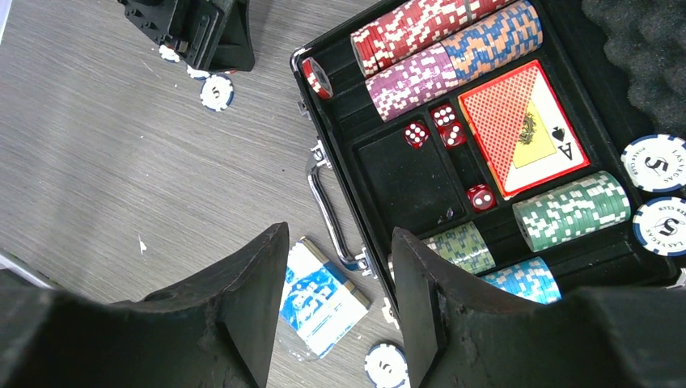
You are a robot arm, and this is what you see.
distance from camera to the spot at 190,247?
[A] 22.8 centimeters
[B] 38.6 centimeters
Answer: B
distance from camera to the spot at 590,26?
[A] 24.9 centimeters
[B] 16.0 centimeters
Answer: A
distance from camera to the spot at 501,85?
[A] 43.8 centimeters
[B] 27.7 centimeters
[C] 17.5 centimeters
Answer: B
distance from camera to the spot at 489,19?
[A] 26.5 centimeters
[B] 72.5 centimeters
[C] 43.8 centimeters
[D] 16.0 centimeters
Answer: A
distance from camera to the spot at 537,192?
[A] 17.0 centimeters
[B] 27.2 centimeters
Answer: B
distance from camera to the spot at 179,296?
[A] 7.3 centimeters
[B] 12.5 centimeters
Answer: A
